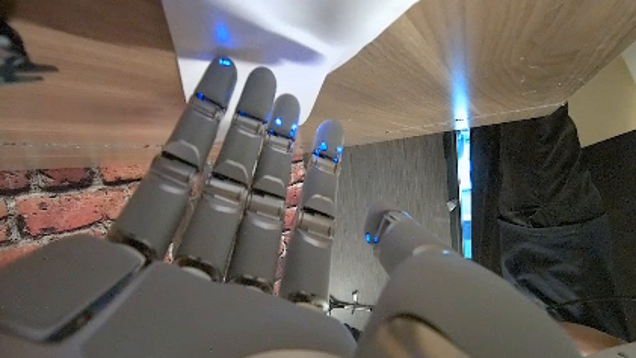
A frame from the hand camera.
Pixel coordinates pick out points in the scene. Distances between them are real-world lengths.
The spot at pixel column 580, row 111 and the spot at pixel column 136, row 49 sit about 2058 millimeters from each other.
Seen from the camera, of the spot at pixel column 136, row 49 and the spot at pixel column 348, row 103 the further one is the spot at pixel column 348, row 103.
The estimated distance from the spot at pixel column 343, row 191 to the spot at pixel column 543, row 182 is 1262 millimeters.
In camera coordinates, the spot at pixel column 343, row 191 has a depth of 2364 millimeters.
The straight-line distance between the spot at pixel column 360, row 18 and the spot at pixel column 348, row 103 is 178 millimeters.
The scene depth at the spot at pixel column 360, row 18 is 143 millimeters.
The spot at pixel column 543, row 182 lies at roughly 1271 millimeters from the camera.
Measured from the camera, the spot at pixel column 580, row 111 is 1714 millimeters away.
